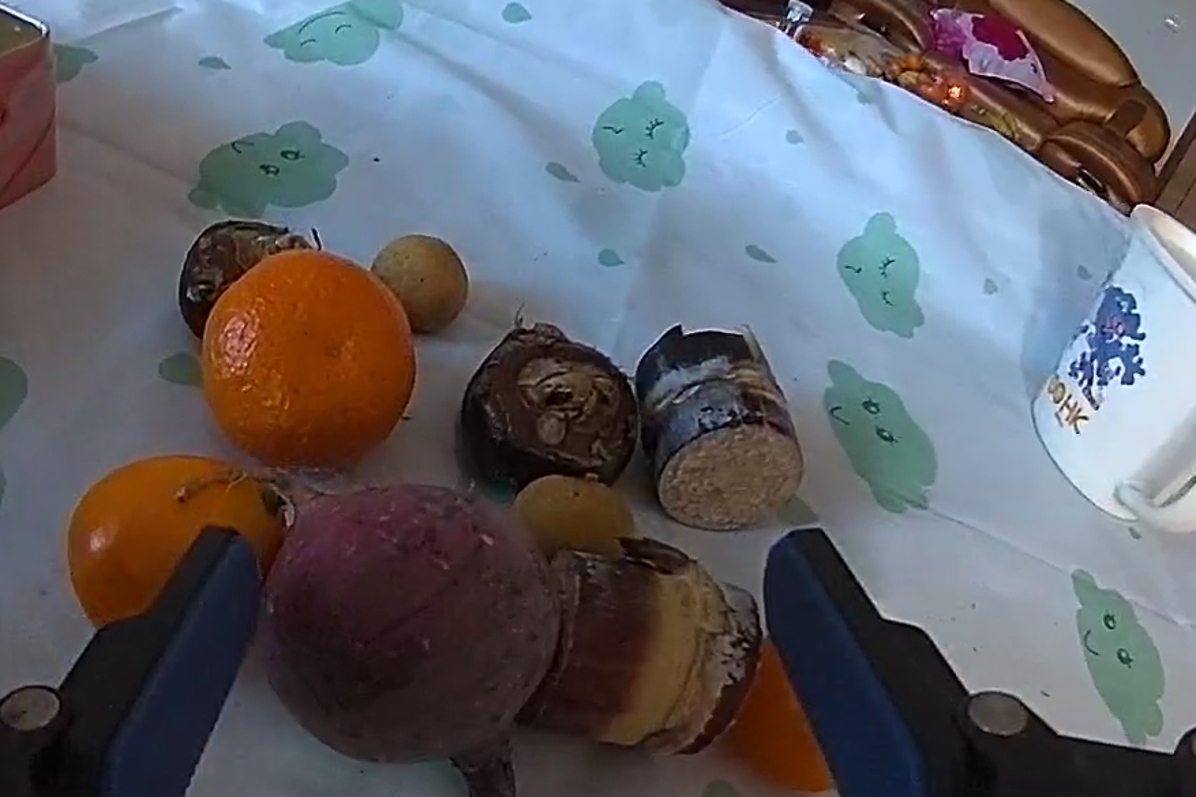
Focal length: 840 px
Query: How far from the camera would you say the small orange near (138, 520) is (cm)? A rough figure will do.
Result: That's 13 centimeters.
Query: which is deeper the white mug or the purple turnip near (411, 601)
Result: The white mug is the more distant one.
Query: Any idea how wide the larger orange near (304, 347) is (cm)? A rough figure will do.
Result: It measures about 5 centimeters.
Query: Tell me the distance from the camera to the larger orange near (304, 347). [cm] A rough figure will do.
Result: Approximately 17 centimeters.
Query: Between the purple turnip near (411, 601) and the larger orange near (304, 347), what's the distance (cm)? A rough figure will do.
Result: Estimated: 7 centimeters.
